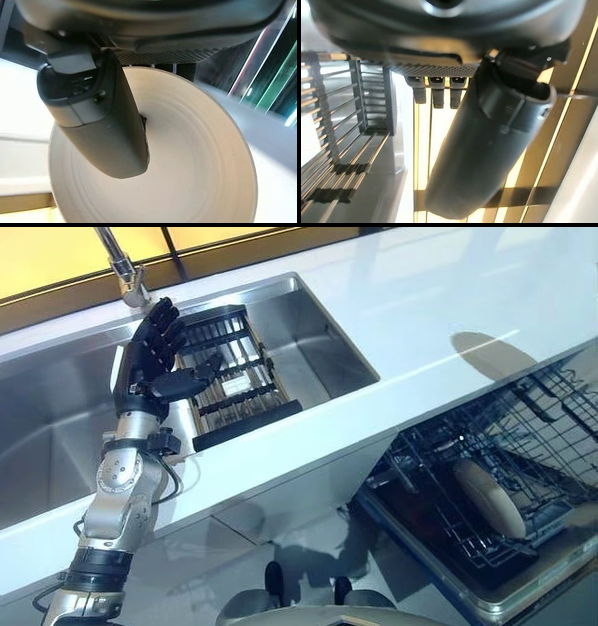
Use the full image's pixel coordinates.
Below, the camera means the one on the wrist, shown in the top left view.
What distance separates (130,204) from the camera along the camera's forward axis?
147 mm

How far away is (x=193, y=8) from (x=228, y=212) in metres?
0.146

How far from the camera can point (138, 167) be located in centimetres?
9.1

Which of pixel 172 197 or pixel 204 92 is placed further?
pixel 172 197

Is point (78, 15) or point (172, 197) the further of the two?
point (172, 197)

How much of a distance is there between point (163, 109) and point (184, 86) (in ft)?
0.104

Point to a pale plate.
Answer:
(185, 162)

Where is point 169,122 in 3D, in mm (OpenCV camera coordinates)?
(20, 6, 129)

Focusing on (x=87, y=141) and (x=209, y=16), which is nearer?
(x=209, y=16)

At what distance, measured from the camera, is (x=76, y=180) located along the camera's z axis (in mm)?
154

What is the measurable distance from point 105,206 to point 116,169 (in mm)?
95

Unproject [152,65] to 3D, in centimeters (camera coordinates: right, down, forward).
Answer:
(0.3, -3.6, 9.8)

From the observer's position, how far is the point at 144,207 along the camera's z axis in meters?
0.144

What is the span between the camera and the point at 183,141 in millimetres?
131

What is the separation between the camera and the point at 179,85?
100 mm

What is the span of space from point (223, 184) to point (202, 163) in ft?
0.075

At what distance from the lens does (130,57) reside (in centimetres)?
6.8

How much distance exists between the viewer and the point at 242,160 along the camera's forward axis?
104mm
